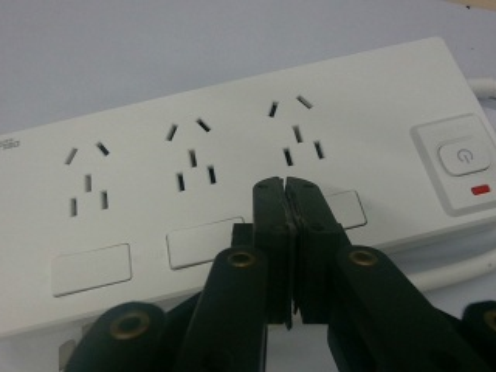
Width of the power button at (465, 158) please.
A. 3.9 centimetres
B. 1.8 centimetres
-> B
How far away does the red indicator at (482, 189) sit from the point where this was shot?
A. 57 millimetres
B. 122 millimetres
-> B
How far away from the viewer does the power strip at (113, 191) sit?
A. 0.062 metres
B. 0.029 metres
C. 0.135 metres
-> C
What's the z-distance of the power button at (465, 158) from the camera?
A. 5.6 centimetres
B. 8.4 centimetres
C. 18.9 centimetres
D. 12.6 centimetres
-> D
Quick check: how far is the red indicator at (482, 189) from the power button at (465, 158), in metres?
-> 0.013 metres.
